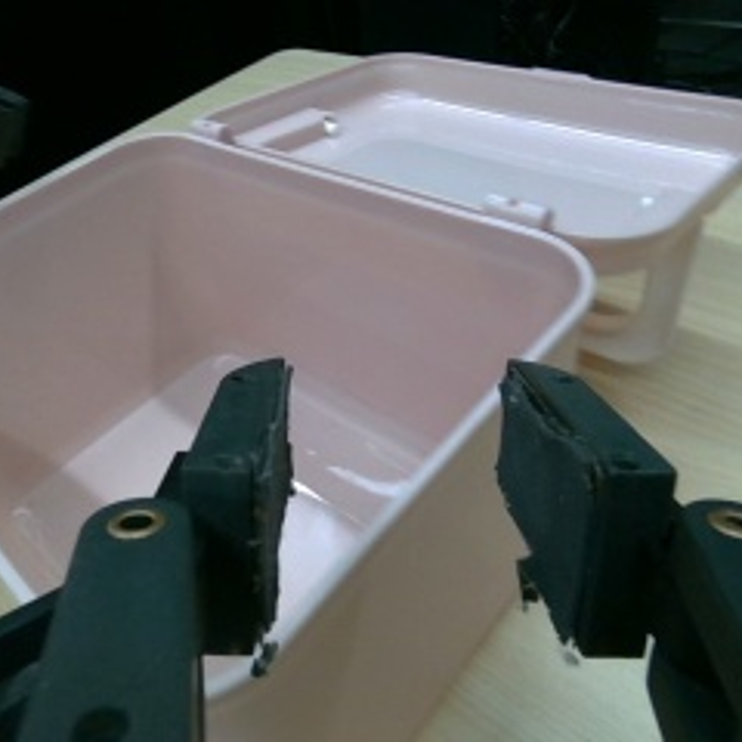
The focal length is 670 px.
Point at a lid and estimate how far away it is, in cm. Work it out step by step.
Pixel: (598, 162)
Endpoints: (230, 105), (731, 186)
Apparent span = √((731 − 230)² + (186 − 105)²) = 508 px
Physical span ≈ 22.3 cm
Distance from the camera = focal length × physical span / apparent span = 670 × 22.3 / 508 = 29.4 cm
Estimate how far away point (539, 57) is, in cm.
191.3
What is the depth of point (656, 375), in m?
0.313
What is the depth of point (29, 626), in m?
0.064
